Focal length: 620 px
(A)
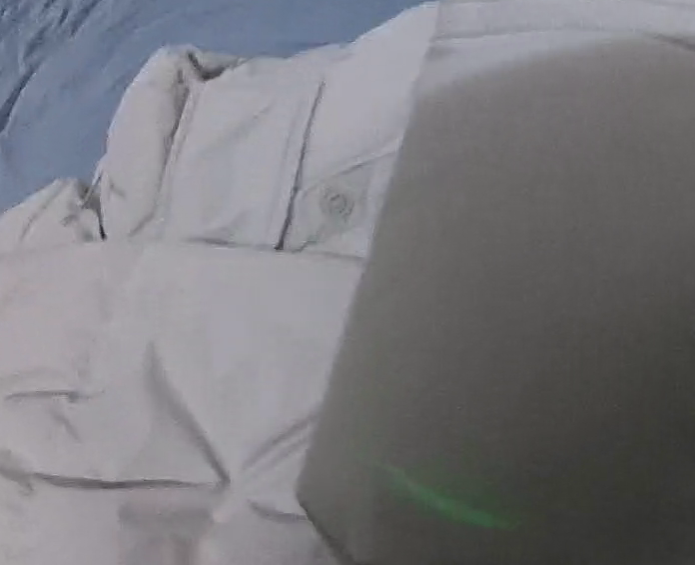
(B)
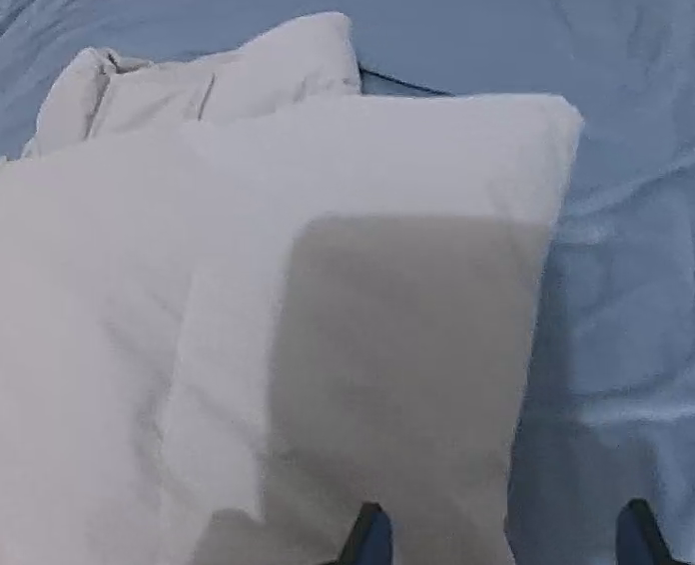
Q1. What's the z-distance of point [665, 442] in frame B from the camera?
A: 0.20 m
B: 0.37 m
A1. A

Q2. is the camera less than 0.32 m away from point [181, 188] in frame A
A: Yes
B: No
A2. A

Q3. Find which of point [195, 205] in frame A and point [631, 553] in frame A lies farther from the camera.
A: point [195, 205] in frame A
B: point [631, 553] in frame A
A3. A

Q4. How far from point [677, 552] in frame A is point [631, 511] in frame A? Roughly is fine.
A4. 0.01 m

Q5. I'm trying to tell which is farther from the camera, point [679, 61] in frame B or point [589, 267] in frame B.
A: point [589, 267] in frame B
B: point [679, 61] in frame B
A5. B

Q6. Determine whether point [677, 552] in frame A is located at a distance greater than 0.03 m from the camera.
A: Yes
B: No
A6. A

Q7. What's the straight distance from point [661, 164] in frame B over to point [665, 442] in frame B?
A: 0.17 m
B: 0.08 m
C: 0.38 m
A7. A

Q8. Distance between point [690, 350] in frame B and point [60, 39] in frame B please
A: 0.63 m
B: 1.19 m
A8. A

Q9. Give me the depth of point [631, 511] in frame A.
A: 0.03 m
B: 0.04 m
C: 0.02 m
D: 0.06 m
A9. D

